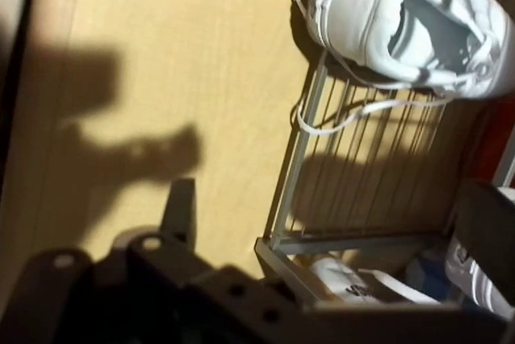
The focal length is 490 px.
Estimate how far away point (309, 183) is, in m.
0.543
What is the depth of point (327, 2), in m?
0.400
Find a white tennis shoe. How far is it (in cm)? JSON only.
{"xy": [417, 34], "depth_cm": 41.7}
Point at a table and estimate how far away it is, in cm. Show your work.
Position in the image: (198, 34)
Edge pixels: (23, 71), (287, 115)
Apparent size = sqrt((287 - 23)^2 + (115 - 71)^2) = 268 px
Real size: about 24.6 cm
Distance from the camera = focal length * real size / apparent size = 490 * 24.6 / 268 = 45.0 cm
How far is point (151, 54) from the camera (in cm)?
40.5
